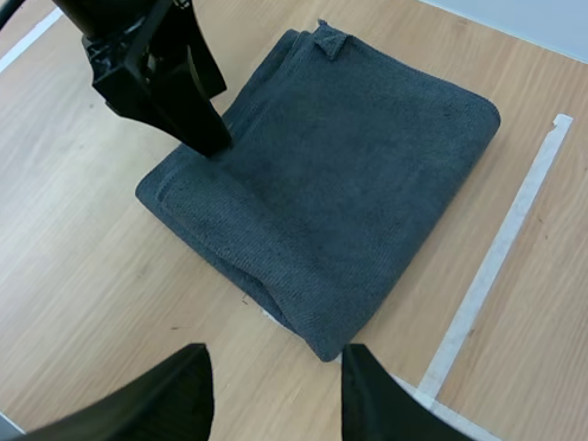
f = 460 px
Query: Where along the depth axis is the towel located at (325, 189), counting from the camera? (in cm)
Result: 32.4
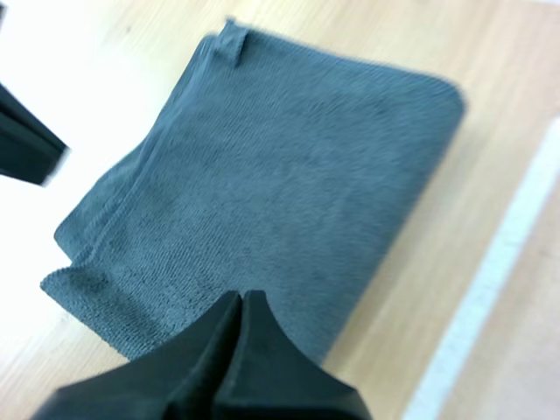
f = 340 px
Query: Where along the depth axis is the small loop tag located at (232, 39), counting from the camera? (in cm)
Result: 21.6
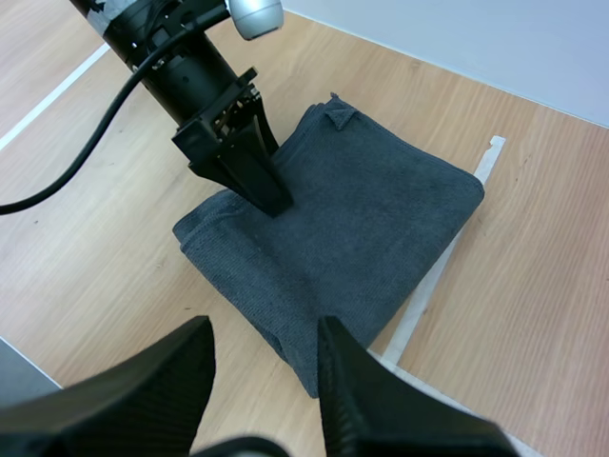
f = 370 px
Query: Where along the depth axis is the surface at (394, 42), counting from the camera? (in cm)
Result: 40.0
